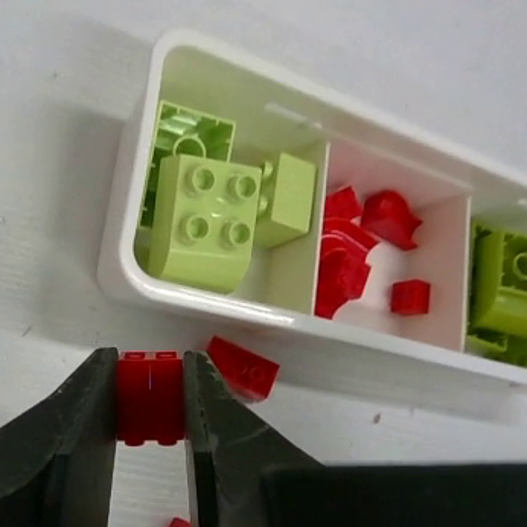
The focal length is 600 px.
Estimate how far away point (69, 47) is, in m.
0.255
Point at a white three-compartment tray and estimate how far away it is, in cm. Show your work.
Location: (401, 159)
Edges: (340, 365), (432, 136)
Size in pixels = sqrt((432 - 340)^2 + (365 - 136)^2) = 247 px
Actual size ≈ 11.4 cm
Distance from the camera = focal length * actual size / size in pixels = 600 * 11.4 / 247 = 27.7 cm
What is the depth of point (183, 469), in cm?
25.3
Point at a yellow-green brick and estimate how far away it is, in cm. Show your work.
Location: (290, 175)
Edges: (282, 243), (291, 156)
Size in pixels = sqrt((291 - 282)^2 + (243 - 156)^2) = 87 px
Actual size ≈ 3.7 cm
Distance from the camera = focal length * actual size / size in pixels = 600 * 3.7 / 87 = 25.5 cm
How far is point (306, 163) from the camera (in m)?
0.254
